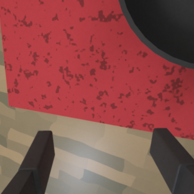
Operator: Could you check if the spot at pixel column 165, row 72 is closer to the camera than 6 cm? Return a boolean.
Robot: False
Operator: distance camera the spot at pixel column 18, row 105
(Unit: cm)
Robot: 16.2
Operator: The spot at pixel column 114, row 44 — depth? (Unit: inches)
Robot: 4.9
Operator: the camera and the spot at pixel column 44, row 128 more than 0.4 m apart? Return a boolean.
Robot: False
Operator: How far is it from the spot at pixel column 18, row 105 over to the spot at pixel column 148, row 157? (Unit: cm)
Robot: 14.2
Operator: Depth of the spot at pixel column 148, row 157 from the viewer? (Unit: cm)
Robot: 14.7
